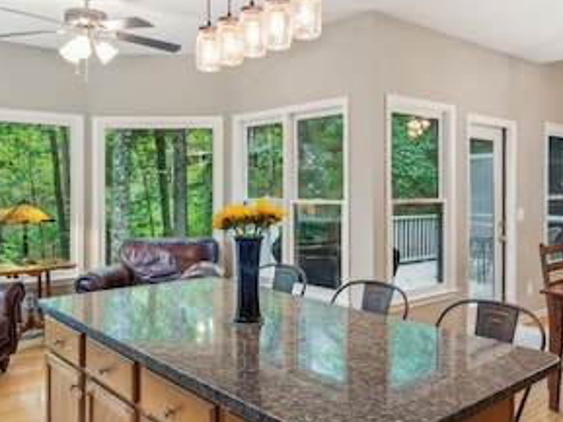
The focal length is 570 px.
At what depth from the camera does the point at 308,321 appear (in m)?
2.28

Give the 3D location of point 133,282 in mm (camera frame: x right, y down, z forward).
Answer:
(-1382, 669, 5416)

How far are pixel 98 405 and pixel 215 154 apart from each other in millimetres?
3899

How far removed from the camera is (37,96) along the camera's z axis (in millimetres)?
5504

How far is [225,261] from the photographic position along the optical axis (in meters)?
5.92

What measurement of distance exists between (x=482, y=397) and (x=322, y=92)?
11.6 feet

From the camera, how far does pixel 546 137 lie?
5931 millimetres

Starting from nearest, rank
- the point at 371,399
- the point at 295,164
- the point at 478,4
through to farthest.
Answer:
the point at 371,399
the point at 478,4
the point at 295,164

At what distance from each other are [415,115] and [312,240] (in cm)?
140

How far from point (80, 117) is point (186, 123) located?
3.38 ft

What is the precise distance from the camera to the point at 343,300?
460 cm

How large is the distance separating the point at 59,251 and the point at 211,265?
63.8 inches

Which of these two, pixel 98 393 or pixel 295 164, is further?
pixel 295 164

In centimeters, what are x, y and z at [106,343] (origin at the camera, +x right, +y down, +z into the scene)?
(-62, 47, 207)

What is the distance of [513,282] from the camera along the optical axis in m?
5.61

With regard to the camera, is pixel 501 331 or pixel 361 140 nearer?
pixel 501 331

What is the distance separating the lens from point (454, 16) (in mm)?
4348

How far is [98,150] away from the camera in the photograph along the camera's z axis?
5765mm

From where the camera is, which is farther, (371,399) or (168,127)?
(168,127)

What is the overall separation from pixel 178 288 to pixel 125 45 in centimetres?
317

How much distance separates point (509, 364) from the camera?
1.70 meters

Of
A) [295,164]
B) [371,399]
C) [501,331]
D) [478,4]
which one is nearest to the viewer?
[371,399]

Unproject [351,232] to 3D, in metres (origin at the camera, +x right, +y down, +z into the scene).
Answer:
(0.56, 0.17, 4.50)
